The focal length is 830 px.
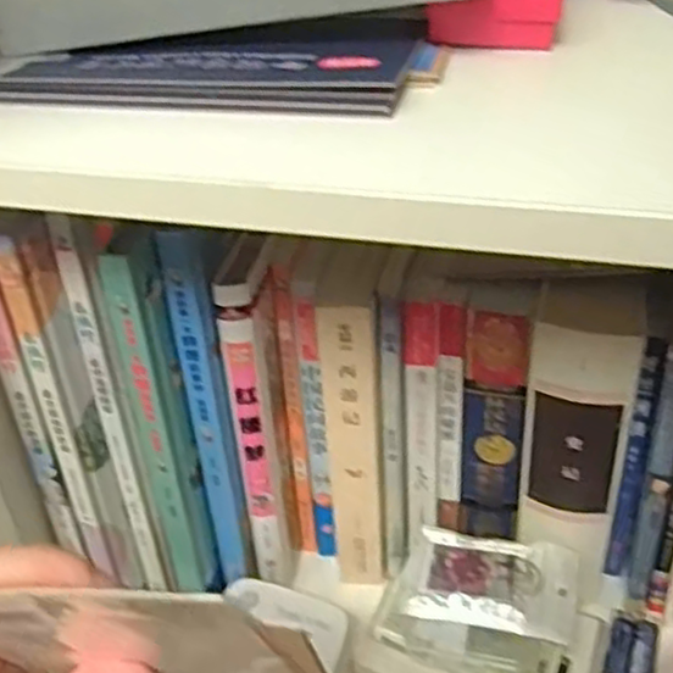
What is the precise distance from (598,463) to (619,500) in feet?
0.19

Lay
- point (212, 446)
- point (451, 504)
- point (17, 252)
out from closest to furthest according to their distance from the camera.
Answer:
point (17, 252), point (212, 446), point (451, 504)

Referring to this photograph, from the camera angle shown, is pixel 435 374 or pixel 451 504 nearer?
pixel 435 374

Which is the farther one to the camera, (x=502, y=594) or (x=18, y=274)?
(x=502, y=594)

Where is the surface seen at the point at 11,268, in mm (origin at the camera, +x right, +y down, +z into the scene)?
(-144, -30, 362)

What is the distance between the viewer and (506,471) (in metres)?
0.53

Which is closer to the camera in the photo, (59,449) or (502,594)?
(59,449)

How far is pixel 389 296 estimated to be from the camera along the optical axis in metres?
0.45

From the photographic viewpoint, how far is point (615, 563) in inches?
22.30

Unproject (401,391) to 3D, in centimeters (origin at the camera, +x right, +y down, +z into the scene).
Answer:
(3.7, 3.1, 49.0)

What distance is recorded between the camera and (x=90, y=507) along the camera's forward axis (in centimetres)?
45.7

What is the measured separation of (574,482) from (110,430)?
0.26m

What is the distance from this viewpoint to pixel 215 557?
0.52 m

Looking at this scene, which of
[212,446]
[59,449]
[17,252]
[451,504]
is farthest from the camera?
[451,504]

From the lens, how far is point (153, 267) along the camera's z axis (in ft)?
1.30

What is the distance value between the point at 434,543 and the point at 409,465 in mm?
48

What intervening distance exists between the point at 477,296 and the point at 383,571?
20.5cm

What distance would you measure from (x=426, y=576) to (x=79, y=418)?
0.23 meters

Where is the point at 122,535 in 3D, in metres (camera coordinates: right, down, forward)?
(-0.123, 0.113, 0.491)

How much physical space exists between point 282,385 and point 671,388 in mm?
215

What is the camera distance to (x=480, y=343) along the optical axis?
0.47m

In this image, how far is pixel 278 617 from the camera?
51.9 centimetres

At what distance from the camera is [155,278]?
399mm
